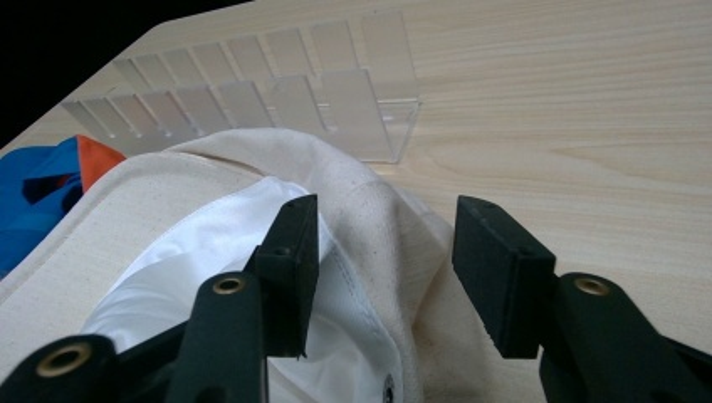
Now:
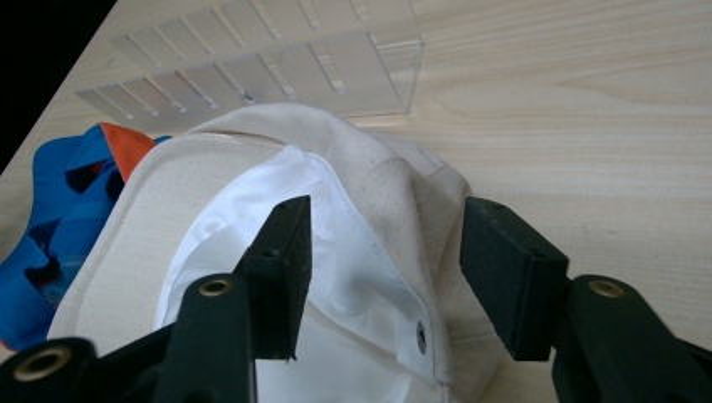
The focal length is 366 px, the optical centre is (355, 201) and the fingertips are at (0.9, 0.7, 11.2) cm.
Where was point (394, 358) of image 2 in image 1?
out of view
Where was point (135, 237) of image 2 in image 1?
[75, 255]
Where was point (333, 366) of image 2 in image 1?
out of view
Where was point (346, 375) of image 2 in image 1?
out of view
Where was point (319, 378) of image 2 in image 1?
out of view
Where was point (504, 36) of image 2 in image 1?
[500, 103]
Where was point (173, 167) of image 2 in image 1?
[140, 184]
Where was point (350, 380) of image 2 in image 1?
out of view
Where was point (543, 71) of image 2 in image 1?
[538, 138]
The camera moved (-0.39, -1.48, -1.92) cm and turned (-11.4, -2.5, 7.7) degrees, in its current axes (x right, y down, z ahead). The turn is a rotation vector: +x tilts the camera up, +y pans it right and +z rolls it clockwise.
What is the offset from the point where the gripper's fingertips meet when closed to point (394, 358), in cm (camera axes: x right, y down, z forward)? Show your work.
Match in image 1: out of view, so can't triangulate
Depth by eye ~ 13.7 cm
Right of the camera = (x - centre x) * depth / focal length = (394 - 355) * 13.7 / 366 = 1.5 cm
Down from the camera = (y - centre y) * depth / focal length = (358 - 201) * 13.7 / 366 = 5.9 cm
From the fingertips = (right, down, depth) - fingertips = (1.5, 5.9, 13.7) - (0.9, 0.7, 11.2) = (0.6, 5.2, 2.5) cm
Would the fingertips close on that exact spot? no
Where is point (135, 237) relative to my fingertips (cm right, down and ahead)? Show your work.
Match in image 1: (75, 255)
Lens distortion: small
Corrected for the turn = (75, 255) rotated by (11.4, 2.5, -7.7) degrees = (109, 216)
Parallax in x = 109 - 135 = -26 px
Pixels from centre = 109 - 355 = -246 px
Depth = (focal length * move right - pixels from centre * move ahead) / parallax = (366 * (-0.39) - (-246) * (-1.92)) / (-26) = (-142.74 - 472.32) / (-26) = -615.06 / (-26) = 23.7 cm
Right of the camera ~ -14.4 cm
Down from the camera ~ 2.4 cm
From the fingertips = (right, down, depth) - fingertips = (-14.4, 2.4, 23.7) - (0.9, 0.7, 11.2) = (-15.3, 1.7, 12.5) cm
Would the fingertips close on that exact spot? no
